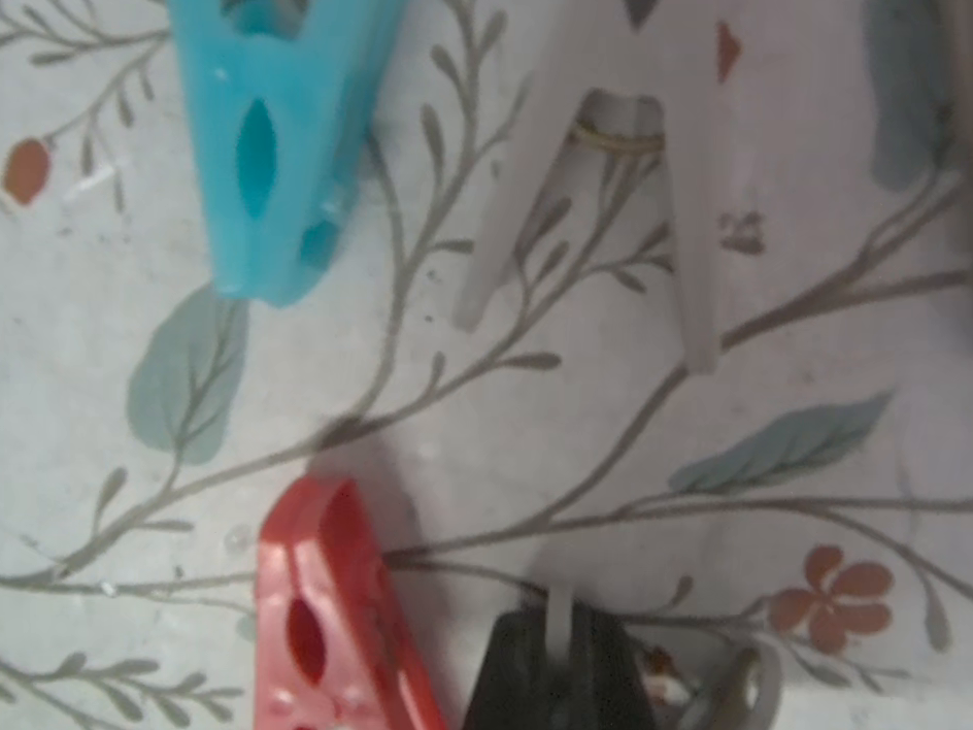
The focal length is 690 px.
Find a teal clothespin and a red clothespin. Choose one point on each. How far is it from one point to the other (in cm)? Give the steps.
Teal clothespin: pixel (279, 93), depth ≈ 7.2 cm
Red clothespin: pixel (341, 669), depth ≈ 8.7 cm
Difference across the image ≈ 6.4 cm
Depth difference = 8.7 − 7.2 = 1.5 cm
Straight-line distance = √(difference across the image² + depth difference²) = √(6.4² + 1.5²) = 6.6 cm
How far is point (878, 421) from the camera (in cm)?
8.8
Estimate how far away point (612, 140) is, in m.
0.077
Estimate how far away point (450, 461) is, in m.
0.093
